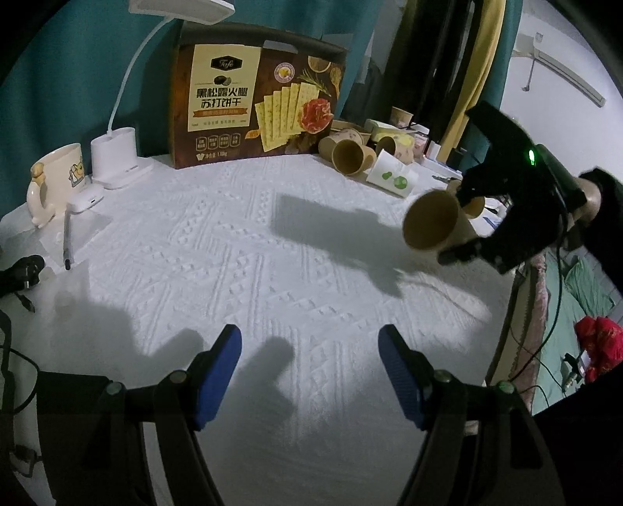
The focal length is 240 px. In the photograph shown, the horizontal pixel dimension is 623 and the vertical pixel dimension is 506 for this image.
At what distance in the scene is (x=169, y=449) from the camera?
41 mm

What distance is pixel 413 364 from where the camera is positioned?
8.0cm

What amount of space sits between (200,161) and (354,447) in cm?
43.0

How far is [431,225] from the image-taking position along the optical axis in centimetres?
24.5

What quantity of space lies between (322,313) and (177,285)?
12.6 cm

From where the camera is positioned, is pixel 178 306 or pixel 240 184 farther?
pixel 240 184

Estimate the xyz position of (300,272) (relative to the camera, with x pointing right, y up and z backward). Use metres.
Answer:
(-0.008, -0.007, -0.227)

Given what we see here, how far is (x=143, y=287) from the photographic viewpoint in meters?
0.17

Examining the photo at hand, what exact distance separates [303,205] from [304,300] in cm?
15.9

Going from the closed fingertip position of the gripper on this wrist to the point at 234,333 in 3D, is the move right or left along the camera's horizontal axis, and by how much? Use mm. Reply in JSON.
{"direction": "left", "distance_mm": 36}

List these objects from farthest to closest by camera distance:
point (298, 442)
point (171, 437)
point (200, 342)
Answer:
point (200, 342)
point (298, 442)
point (171, 437)

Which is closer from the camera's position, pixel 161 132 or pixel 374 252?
pixel 374 252

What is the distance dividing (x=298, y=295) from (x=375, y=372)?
0.09 metres

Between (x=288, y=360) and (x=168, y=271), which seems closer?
(x=288, y=360)

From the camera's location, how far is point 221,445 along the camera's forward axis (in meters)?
0.11

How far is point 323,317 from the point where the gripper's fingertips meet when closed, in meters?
0.07

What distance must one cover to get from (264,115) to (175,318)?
1.195ft

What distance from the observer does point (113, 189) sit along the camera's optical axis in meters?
0.26

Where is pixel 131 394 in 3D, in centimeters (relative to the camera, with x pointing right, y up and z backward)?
(-6.7, -4.9, -6.2)

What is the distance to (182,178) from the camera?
0.31 metres

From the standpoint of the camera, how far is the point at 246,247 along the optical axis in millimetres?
234

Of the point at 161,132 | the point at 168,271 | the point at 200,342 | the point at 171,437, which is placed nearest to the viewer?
the point at 171,437

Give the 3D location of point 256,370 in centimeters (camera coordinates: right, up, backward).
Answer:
(-3.6, -7.2, -15.1)

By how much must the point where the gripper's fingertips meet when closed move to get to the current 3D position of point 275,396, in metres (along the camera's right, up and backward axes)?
(-0.022, -0.051, -0.010)

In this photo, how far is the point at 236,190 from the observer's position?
1.019 ft

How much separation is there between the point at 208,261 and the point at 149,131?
0.37 metres

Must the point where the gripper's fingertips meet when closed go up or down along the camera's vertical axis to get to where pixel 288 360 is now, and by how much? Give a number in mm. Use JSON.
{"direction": "down", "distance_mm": 33}
